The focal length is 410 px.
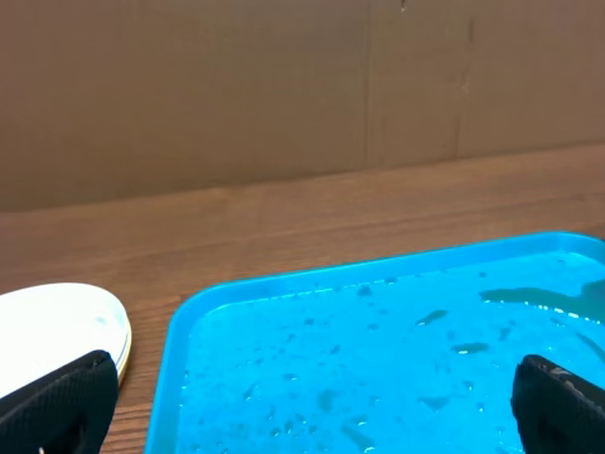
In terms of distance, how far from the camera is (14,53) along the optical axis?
0.532m

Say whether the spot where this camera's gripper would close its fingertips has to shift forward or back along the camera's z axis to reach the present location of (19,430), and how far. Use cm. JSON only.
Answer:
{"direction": "back", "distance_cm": 2.9}

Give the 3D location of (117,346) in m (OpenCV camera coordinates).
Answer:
(-0.142, 0.092, 0.318)

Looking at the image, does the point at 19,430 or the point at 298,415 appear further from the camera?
the point at 298,415

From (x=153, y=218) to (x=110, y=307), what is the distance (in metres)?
0.218

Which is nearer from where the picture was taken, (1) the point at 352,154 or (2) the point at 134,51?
(2) the point at 134,51

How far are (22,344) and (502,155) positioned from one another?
0.649 m

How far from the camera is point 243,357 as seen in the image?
317 millimetres

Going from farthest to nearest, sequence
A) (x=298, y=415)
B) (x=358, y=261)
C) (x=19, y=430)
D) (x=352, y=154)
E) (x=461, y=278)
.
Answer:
(x=352, y=154) → (x=358, y=261) → (x=461, y=278) → (x=298, y=415) → (x=19, y=430)

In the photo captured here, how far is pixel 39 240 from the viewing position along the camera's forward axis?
0.516 m

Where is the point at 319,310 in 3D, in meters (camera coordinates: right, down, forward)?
(0.015, 0.072, 0.354)

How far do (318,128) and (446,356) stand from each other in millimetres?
386

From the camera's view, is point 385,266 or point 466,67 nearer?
point 385,266

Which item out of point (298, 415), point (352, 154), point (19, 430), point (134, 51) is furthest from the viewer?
point (352, 154)

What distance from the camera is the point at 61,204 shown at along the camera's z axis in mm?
656

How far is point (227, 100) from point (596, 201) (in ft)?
1.603

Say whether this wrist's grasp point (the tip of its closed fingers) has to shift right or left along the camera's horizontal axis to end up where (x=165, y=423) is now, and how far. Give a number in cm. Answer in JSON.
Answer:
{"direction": "left", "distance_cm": 9.1}

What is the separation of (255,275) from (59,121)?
0.392 metres

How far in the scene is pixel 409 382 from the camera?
28.2 cm

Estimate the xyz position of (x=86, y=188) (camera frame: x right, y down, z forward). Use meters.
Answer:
(-0.333, -0.059, 0.639)

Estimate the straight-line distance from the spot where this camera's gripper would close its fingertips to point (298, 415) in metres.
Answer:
0.195

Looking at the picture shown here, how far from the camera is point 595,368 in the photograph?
27.5 cm

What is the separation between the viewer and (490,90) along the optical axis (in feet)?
1.910

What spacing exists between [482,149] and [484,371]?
1.448ft

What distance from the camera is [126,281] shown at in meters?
0.423

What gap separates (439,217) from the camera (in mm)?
481

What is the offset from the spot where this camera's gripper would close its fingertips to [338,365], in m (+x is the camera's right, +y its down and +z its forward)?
(0.024, 0.068, 0.206)
